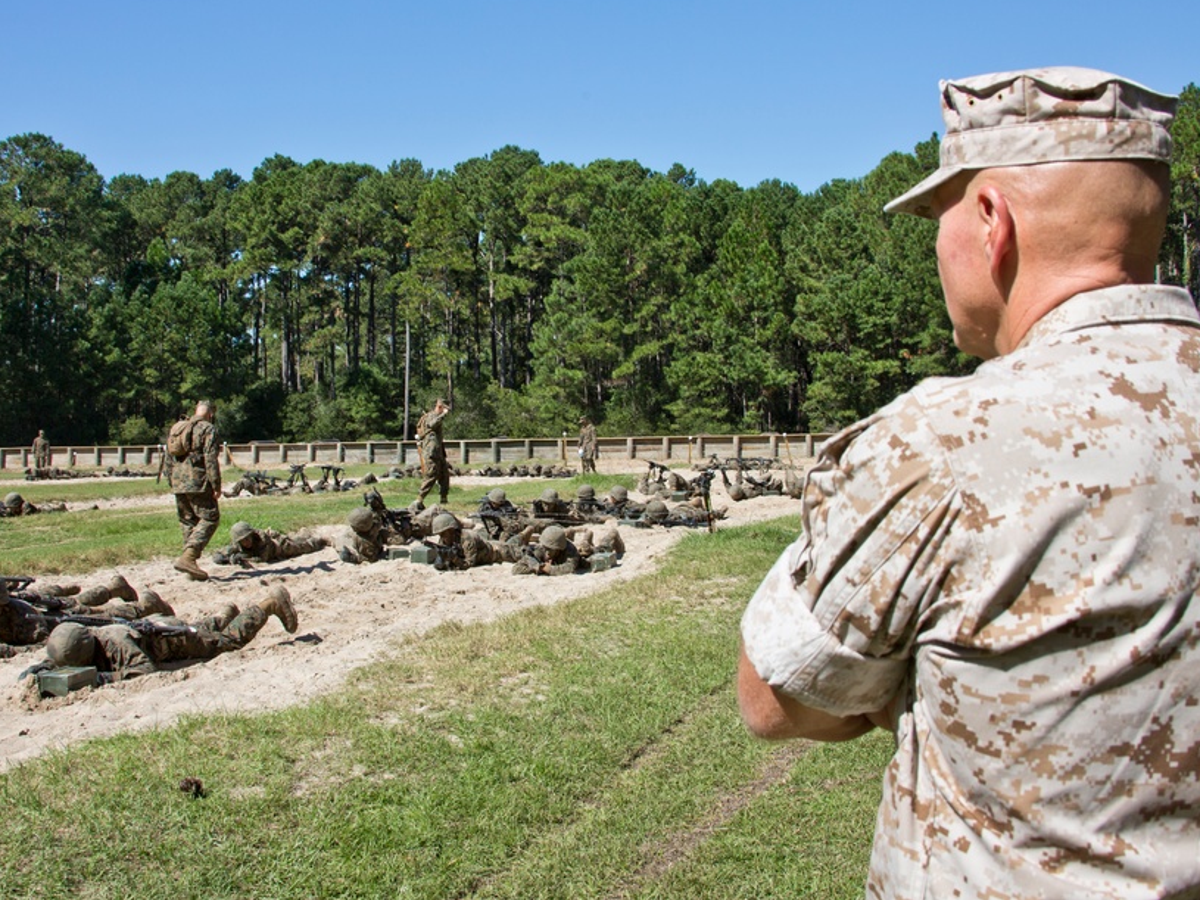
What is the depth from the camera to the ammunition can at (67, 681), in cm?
784.0
